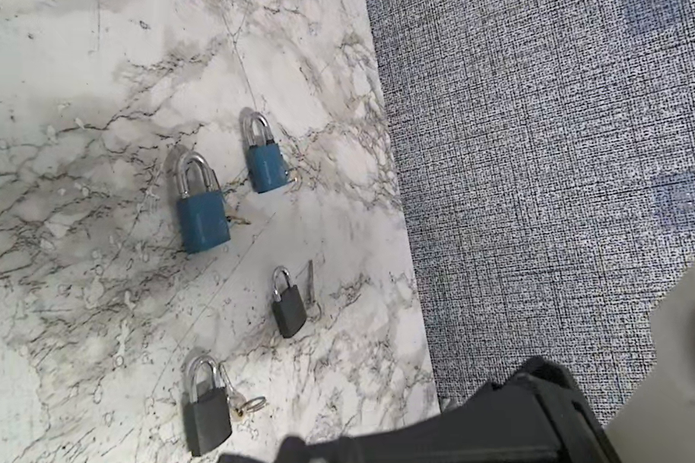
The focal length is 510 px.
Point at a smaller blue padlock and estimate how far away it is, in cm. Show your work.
Position in the image: (264, 155)
Opposite edges: (251, 112), (272, 189)
Size in pixels = sqrt((272 - 251)^2 + (189 - 112)^2) = 80 px
True size ≈ 6.5 cm
Distance = focal length * true size / size in pixels = 510 * 6.5 / 80 = 41.4 cm
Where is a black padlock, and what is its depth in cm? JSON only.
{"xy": [208, 408], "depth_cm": 31.1}
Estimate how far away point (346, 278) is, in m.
0.530
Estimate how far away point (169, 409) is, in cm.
30.0
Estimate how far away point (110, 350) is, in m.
0.273
